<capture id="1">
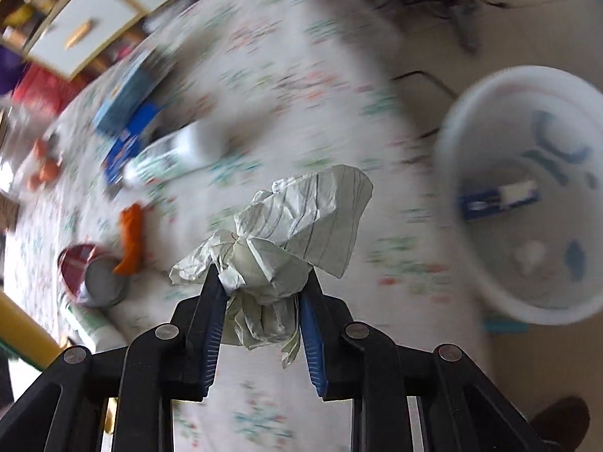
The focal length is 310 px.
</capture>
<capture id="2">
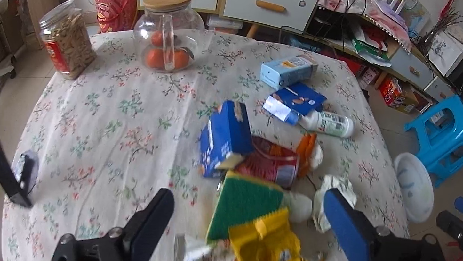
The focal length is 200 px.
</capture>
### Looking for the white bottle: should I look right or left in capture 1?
left

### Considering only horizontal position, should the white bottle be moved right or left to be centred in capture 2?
left

